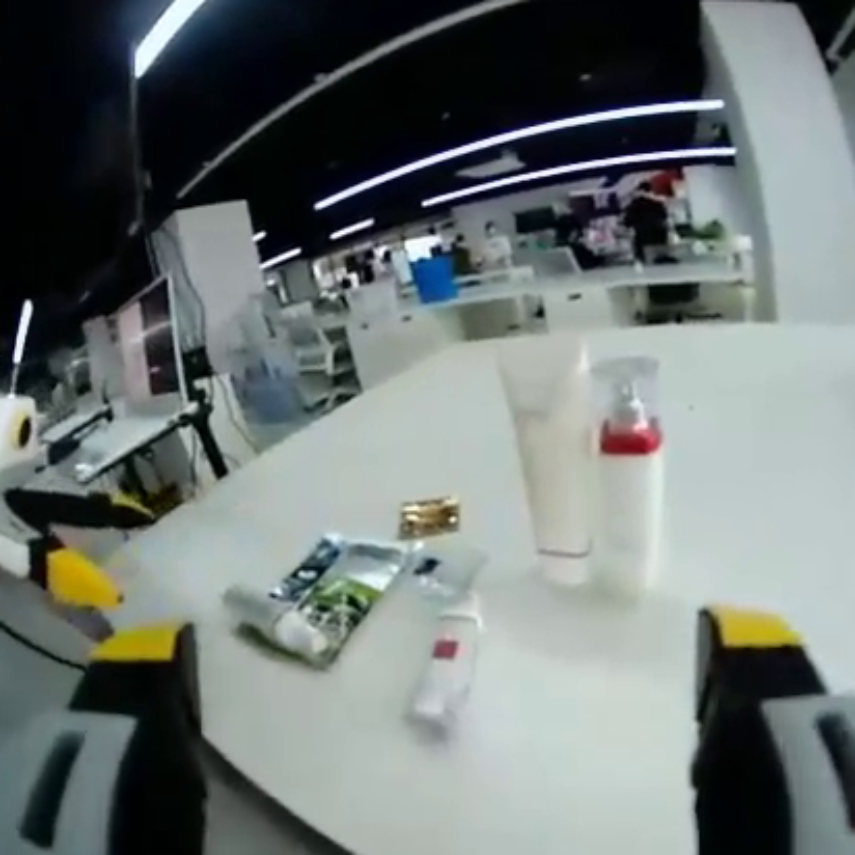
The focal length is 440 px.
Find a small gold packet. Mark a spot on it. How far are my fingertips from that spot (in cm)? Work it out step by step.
Where the fingertips would meet: at (481, 606), depth ≈ 12.8 cm
Small gold packet: at (434, 515), depth ≈ 45.2 cm
Ahead = object depth − fingertip depth = 45.2 − 12.8 = 32.4 cm
Right of the fingertips ≈ -2.3 cm
Down from the fingertips ≈ 3.6 cm
Total distance = √(ahead² + right² + down²) = √(32.4² + (-2.3)² + 3.6²) = 32.7 cm
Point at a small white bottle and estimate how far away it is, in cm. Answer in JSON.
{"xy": [627, 540], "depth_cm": 25.8}
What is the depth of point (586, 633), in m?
0.260
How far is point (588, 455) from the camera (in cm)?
26.5
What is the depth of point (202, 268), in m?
3.981
